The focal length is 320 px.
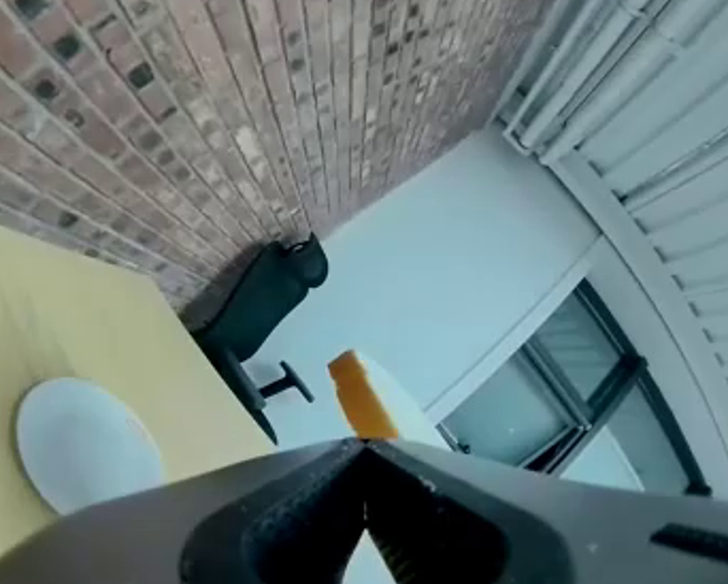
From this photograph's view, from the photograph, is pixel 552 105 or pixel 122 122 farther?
pixel 552 105

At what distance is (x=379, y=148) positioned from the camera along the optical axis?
50.06 inches

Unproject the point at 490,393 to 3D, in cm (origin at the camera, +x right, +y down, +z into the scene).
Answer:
(84.8, 68.6, 203.7)

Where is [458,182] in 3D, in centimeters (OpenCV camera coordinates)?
(59.4, -68.5, 189.7)

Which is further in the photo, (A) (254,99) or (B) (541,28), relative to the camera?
(B) (541,28)

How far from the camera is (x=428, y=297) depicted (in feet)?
5.789

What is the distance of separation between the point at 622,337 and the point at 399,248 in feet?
6.556

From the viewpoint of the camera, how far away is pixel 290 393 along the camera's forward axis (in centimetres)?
164.2

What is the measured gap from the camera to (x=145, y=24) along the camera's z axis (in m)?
0.339

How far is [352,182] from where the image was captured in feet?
4.528

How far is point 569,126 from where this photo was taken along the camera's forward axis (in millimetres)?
1412

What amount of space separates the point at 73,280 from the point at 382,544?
0.504 m

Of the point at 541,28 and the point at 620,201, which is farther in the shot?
the point at 620,201

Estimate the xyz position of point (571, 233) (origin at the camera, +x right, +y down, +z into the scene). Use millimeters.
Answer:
(1371, -377, 1883)

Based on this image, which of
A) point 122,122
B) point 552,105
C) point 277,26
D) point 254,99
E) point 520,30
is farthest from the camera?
point 552,105

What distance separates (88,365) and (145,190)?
19.16 inches

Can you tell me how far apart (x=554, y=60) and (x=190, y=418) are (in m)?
1.940

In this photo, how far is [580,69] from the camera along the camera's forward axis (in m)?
1.129

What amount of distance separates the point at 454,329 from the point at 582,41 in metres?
1.591

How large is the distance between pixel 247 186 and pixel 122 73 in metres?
0.522

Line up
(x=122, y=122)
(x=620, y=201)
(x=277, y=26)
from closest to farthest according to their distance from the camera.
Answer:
(x=122, y=122) < (x=277, y=26) < (x=620, y=201)

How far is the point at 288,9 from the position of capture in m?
0.479

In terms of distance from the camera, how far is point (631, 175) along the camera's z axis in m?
1.655
